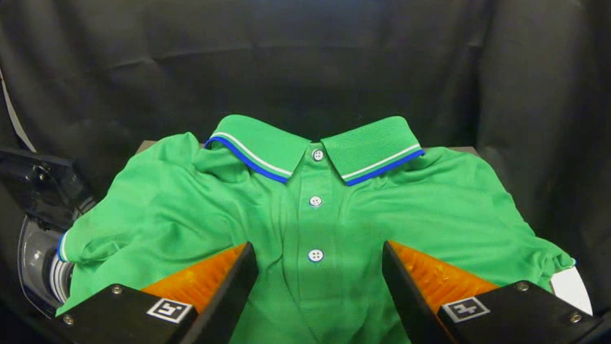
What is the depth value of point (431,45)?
61.0cm
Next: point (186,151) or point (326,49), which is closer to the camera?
point (186,151)
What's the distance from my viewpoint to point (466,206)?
18.3cm
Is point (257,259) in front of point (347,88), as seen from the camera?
yep
